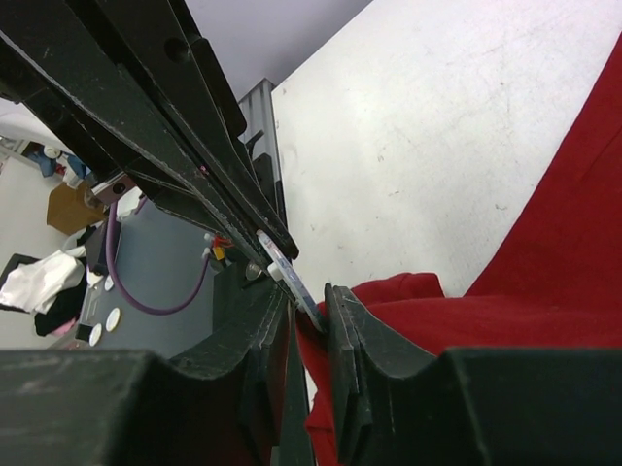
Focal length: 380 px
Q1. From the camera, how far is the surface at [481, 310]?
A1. In camera coordinates, the surface at [481, 310] has a depth of 25.9 centimetres.

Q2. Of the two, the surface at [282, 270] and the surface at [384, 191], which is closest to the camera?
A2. Between the surface at [282, 270] and the surface at [384, 191], the one closer to the camera is the surface at [282, 270].

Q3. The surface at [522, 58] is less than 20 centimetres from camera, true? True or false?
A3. False.

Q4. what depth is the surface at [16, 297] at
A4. Seen from the camera, the surface at [16, 297] lies at a depth of 101.8 centimetres.

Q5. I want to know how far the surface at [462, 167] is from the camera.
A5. The camera is separated from the surface at [462, 167] by 33.5 centimetres.

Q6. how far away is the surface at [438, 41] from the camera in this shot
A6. From where the picture was taken, the surface at [438, 41] is about 42.1 centimetres away.

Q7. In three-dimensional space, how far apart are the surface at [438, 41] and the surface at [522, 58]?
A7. The 3D distance between the surface at [438, 41] and the surface at [522, 58] comes to 11.0 centimetres.

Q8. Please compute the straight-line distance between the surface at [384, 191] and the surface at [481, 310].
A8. As the crow flies, the surface at [384, 191] to the surface at [481, 310] is 16.1 centimetres.

